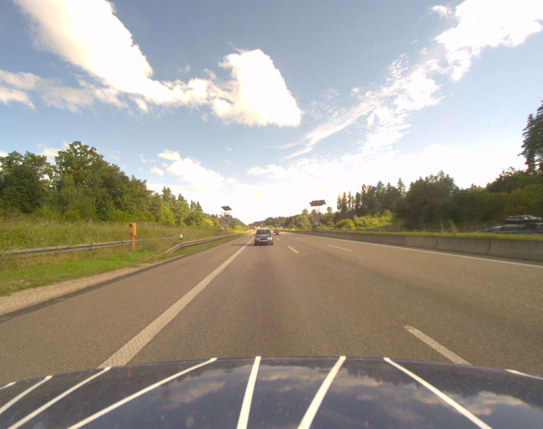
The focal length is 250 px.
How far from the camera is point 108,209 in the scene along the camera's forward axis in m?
60.1

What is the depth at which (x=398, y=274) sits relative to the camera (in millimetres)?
8528

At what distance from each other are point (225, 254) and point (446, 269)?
12049 millimetres

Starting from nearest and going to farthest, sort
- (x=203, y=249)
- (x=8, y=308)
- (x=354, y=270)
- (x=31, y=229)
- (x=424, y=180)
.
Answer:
(x=8, y=308), (x=354, y=270), (x=31, y=229), (x=203, y=249), (x=424, y=180)

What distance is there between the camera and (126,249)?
15.8m

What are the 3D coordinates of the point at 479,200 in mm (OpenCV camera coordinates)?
(34251, -2079, 43718)

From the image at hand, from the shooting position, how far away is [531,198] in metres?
36.3

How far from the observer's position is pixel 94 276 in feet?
27.8

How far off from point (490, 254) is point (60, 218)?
103 feet

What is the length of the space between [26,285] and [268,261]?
30.0 feet

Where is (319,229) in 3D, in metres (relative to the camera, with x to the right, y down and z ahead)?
(9.21, 3.15, 49.39)

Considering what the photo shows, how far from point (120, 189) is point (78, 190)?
15.2 meters

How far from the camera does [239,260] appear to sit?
13.1 meters

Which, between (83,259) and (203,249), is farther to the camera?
(203,249)

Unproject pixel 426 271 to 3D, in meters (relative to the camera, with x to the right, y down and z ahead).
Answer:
(5.49, 2.04, 9.10)

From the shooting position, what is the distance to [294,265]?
11.1 m

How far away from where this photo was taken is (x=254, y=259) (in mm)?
13759

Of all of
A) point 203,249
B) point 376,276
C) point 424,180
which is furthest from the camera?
point 424,180

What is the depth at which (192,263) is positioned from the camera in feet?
41.4

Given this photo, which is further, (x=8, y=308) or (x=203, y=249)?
(x=203, y=249)

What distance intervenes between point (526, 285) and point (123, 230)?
23.7 metres

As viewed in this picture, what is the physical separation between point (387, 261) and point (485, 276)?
157 inches

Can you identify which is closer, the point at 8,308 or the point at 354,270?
the point at 8,308
